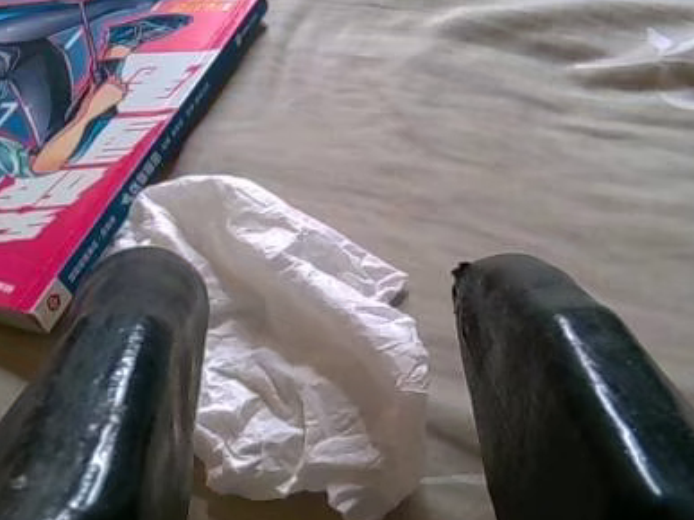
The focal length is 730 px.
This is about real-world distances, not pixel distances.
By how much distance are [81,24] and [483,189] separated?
0.209m

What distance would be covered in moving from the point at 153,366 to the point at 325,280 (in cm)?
17.6

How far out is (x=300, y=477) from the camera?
0.213m

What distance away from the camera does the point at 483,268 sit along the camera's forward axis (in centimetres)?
10.0

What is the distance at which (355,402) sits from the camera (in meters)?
0.221

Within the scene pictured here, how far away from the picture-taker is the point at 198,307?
8.7cm

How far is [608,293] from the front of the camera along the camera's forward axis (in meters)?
0.271

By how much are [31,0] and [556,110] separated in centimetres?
26.1

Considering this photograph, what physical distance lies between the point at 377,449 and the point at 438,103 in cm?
17.8

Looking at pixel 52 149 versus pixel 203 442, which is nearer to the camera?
pixel 203 442

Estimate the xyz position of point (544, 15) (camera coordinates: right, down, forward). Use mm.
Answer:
(100, -124, 377)

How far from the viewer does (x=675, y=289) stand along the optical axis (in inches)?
10.74

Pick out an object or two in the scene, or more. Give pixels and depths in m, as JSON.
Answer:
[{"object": "crumpled white tissue", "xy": [287, 341], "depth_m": 0.235}]

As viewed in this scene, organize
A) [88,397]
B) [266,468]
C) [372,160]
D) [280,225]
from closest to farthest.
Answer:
[88,397] < [266,468] < [280,225] < [372,160]

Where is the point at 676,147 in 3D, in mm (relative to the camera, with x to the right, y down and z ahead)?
(144, -48, 321)

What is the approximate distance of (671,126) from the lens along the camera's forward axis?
0.330 metres

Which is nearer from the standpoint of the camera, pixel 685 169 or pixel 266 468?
pixel 266 468

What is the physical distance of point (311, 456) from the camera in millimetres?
215
